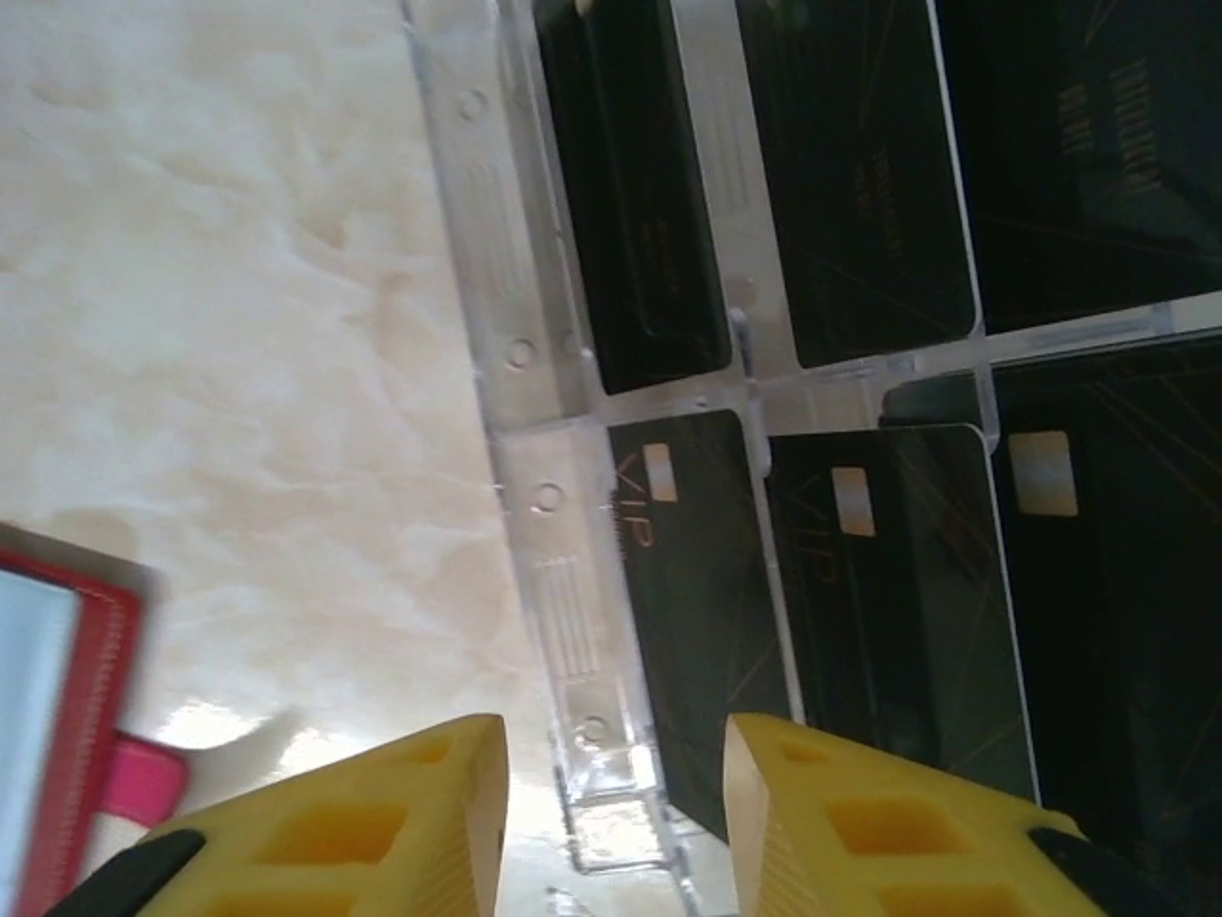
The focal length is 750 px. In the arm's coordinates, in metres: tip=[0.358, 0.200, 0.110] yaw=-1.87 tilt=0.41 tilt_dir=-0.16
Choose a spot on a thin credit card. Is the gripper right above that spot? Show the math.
Thin credit card: pixel (863, 591)
Spot straight below the gripper: (630, 627)
Gap right in the image ≈ 0.036 m
Gap up in the image ≈ 0.016 m
Image right, in the arm's axes = (cos(yaw), sin(yaw)) = (cos(-1.87), sin(-1.87)) = (-0.295, -0.956)
Image up, in the arm's axes = (-sin(yaw), cos(yaw)) = (0.956, -0.295)
Move = gap right · image right + gap up · image up = 0.036 · (-0.295, -0.956) + 0.016 · (0.956, -0.295) = (0.005, -0.039) m
Goal = tip + move = (0.358, 0.200) + (0.005, -0.039) = (0.363, 0.161) m
Distance to move = √(0.005² + (-0.039)²) = 0.039 m
Lined up (within 0.02 m)? 0.039 ≥ 0.02, so no
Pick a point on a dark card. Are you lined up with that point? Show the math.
Dark card: pixel (684, 505)
Spot straight below the gripper: (630, 627)
Gap right in the image ≈ 0.011 m
Gap up in the image ≈ 0.026 m
Image right, in the arm's axes = (cos(yaw), sin(yaw)) = (cos(-1.87), sin(-1.87)) = (-0.295, -0.956)
Image up, in the arm's axes = (-sin(yaw), cos(yaw)) = (0.956, -0.295)
Move = gap right · image right + gap up · image up = 0.011 · (-0.295, -0.956) + 0.026 · (0.956, -0.295) = (0.022, -0.018) m
Goal = tip + move = (0.358, 0.200) + (0.022, -0.018) = (0.380, 0.182) m
Distance to move = √(0.022² + (-0.018)²) = 0.028 m
Lined up (within 0.02 m)? 0.028 ≥ 0.02, so no
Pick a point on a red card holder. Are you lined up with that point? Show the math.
Red card holder: pixel (107, 612)
Spot straight below the gripper: (630, 627)
Gap right in the image ≈ -0.137 m
Gap up in the image ≈ -0.007 m
Image right, in the arm's axes = (cos(yaw), sin(yaw)) = (cos(-1.87), sin(-1.87)) = (-0.295, -0.956)
Image up, in the arm's axes = (-sin(yaw), cos(yaw)) = (0.956, -0.295)
Move = gap right · image right + gap up · image up = -0.137 · (-0.295, -0.956) + (-0.007) · (0.956, -0.295) = (0.034, 0.133) m
Goal = tip + move = (0.358, 0.200) + (0.034, 0.133) = (0.392, 0.333) m
Distance to move = √(0.034² + 0.133²) = 0.137 m
Lined up (within 0.02 m)? 0.137 ≥ 0.02, so no
